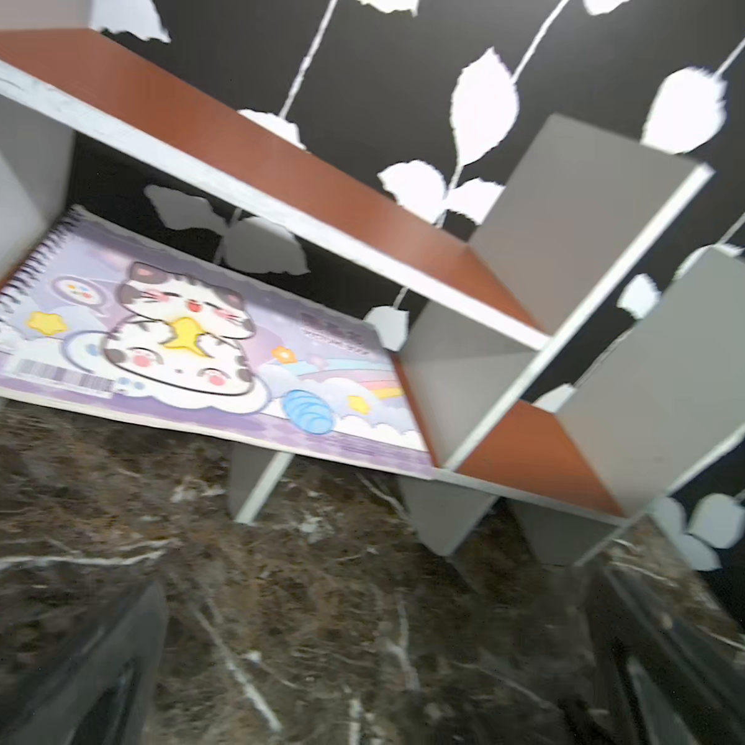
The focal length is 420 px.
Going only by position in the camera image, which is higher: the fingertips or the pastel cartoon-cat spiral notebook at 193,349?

the pastel cartoon-cat spiral notebook at 193,349

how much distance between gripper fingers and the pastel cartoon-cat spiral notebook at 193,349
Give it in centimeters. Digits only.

22.2

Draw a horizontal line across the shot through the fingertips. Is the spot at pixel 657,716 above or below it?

below

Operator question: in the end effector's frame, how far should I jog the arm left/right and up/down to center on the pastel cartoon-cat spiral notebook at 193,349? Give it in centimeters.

left: 11.3, down: 3.0

